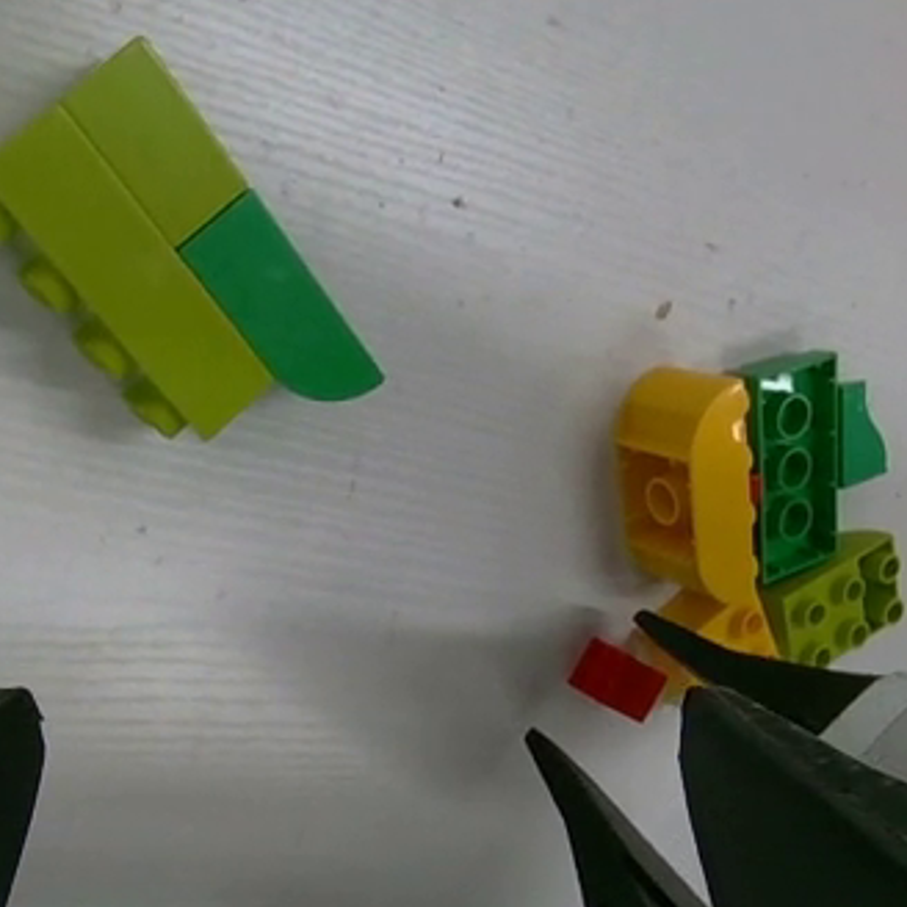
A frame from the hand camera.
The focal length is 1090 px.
**Question:** If the photo were cut vertically halfway between the green lego seen at (241, 258) and the small red lego seen at (612, 676), would the small red lego seen at (612, 676) be on the right or left piece?
**Answer:** right

**Question:** Putting the small red lego seen at (612, 676) and the green brick seen at (131, 109) in a lunchbox without changing their sideways order in the image, on which side does the small red lego seen at (612, 676) end up: left or right?
**Answer:** right

**Question:** Reading the photo row by row from the bottom, which of the green lego seen at (241, 258) or the small red lego seen at (612, 676) would you reach first?
**Answer:** the small red lego

